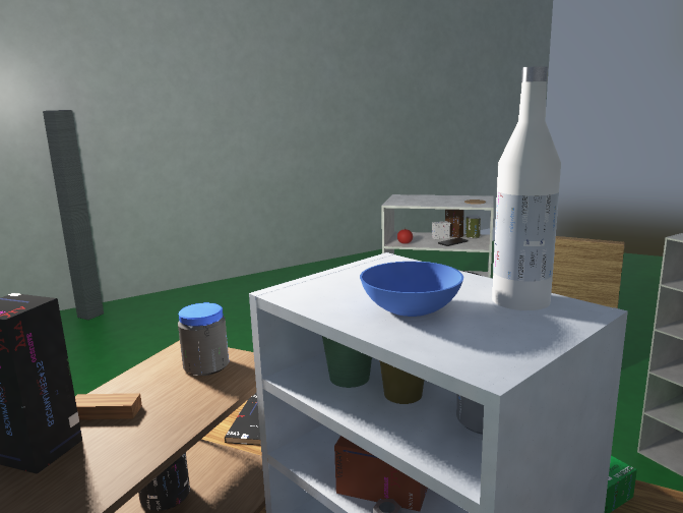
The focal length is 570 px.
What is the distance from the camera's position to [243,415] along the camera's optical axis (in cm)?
124.3

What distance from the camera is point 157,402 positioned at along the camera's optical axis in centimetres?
88.3

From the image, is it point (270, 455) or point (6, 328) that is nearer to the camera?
point (6, 328)

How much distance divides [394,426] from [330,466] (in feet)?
0.616

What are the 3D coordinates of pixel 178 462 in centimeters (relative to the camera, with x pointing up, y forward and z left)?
(-34.8, 96.0, 27.6)

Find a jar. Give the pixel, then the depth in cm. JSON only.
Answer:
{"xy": [203, 339], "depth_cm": 94.1}

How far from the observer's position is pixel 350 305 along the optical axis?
768 millimetres

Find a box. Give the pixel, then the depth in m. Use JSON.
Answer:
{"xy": [22, 380], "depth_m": 0.692}

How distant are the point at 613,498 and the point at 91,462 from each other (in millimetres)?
813

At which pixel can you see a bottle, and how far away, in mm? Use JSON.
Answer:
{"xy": [526, 205], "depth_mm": 696}

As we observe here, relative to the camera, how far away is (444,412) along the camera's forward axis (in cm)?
74.5

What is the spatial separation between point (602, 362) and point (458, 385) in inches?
9.39

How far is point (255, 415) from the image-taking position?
124.2cm

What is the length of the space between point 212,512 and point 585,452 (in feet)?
2.001

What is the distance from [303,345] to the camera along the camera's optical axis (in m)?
0.897

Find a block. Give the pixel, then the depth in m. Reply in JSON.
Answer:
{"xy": [108, 406], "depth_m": 0.835}

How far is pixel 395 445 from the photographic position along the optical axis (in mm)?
679

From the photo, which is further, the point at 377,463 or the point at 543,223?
the point at 377,463

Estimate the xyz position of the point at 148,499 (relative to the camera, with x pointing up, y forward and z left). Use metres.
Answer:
(-0.408, 0.956, 0.324)

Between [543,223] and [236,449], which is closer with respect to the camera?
[543,223]

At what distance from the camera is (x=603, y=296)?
2.685 m
